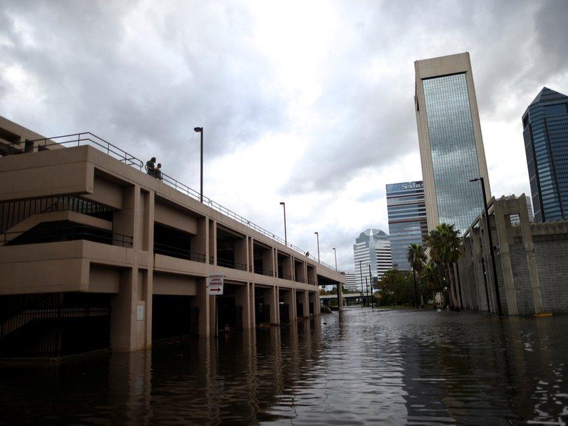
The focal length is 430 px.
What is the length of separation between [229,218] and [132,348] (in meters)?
15.6

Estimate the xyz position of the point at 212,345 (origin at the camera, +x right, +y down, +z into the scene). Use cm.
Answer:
(-376, 696, 2295)

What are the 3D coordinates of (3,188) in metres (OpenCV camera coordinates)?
(-13.03, -1.14, 20.35)

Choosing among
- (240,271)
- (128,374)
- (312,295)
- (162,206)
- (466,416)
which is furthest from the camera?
(312,295)

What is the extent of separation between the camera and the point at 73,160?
63.4 feet

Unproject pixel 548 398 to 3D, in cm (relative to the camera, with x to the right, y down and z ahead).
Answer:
(466, 327, 760)

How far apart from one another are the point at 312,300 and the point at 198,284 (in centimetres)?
3963

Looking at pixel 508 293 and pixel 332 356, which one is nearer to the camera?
pixel 332 356

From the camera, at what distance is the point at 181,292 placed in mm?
27810

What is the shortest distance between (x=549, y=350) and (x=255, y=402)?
429 inches

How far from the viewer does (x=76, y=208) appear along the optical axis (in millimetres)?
22939

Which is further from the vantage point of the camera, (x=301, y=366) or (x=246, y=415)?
(x=301, y=366)

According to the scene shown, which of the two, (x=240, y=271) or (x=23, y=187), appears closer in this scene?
(x=23, y=187)

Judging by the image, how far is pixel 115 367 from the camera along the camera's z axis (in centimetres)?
1496

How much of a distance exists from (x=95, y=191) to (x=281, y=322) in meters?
31.2

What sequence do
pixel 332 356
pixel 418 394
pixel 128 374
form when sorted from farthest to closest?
pixel 332 356 → pixel 128 374 → pixel 418 394

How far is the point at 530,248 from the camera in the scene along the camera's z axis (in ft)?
122

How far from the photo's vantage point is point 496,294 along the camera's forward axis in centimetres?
3589

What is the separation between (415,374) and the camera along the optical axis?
10.9 m

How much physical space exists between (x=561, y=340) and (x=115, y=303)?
781 inches

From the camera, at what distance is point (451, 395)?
825 cm

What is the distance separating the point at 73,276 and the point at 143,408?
1143 centimetres

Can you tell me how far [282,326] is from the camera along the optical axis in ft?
132
